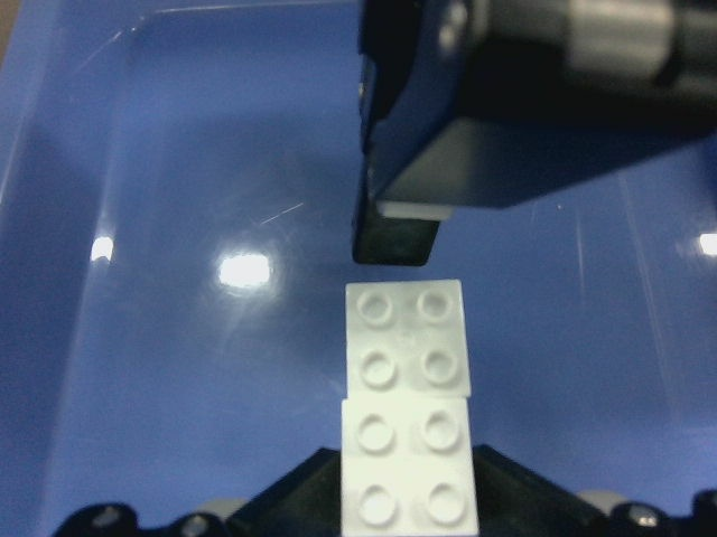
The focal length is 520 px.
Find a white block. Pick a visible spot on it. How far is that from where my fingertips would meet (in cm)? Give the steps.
Where the fingertips would meet: pixel (399, 455), depth ≈ 16.0 cm
White block: pixel (404, 324), depth ≈ 13.7 cm
Forward = object depth - fingertip depth = 13.7 - 16.0 = -2.3 cm
Right of the fingertips ≈ 0.0 cm
Down from the fingertips ≈ -4.3 cm
Straight-line distance = sqrt(forward^2 + right^2 + down^2) = sqrt((-2.3)^2 + 0.0^2 + (-4.3)^2) = 4.9 cm
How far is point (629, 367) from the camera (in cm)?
15.3
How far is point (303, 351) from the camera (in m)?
0.16
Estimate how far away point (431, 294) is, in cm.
14.0
